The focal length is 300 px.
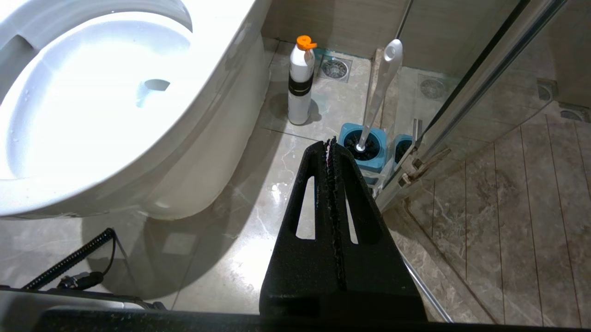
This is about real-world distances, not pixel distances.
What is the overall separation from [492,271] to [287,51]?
848mm

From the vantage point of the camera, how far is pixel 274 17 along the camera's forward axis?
37.08 inches

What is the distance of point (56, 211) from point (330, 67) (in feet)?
2.692

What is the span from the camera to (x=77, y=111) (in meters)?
0.528

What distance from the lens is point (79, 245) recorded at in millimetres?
699

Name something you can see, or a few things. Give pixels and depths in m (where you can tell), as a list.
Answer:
- orange cap [304, 42]: 0.643 m
- brush [379, 96]

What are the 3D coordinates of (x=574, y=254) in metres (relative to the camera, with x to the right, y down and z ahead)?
(0.666, 0.212, 0.685)

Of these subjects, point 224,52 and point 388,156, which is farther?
point 388,156

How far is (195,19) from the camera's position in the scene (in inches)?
17.91

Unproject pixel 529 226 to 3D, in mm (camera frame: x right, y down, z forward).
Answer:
(575, 150, 706)

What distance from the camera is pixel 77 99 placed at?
533mm

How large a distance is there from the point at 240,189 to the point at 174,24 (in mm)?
398

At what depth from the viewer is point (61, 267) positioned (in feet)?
2.177

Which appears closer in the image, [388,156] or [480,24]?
[388,156]

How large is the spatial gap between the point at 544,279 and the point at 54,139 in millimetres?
1018

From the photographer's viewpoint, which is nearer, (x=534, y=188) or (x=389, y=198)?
(x=389, y=198)

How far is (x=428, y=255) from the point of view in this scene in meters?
0.645

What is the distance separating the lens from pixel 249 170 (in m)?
0.782
